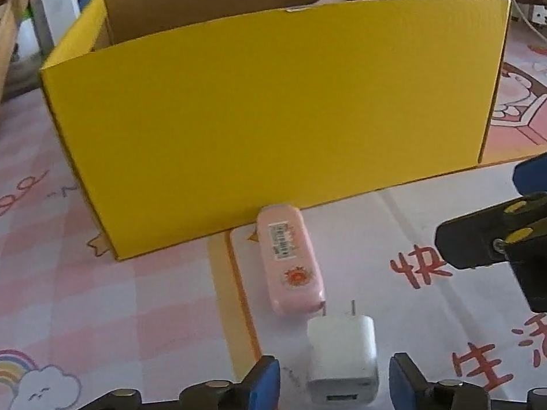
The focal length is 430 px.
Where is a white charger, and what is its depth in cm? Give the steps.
Pixel: (342, 360)
Edges: (342, 314), (342, 402)
Size in pixels = 402 − 314 = 88 px
Actual size ≈ 3.5 cm
Distance from the camera = focal length × actual size ÷ size in pixels = 430 × 3.5 ÷ 88 = 17.1 cm
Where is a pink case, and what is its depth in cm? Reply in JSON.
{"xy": [289, 260], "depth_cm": 19.9}
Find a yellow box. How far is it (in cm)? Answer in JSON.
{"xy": [272, 116], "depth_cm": 19.8}
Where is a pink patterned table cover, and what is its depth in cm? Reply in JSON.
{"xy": [47, 278], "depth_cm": 21.5}
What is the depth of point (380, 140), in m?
0.23
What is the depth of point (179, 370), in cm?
18.0
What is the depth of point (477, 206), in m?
0.25
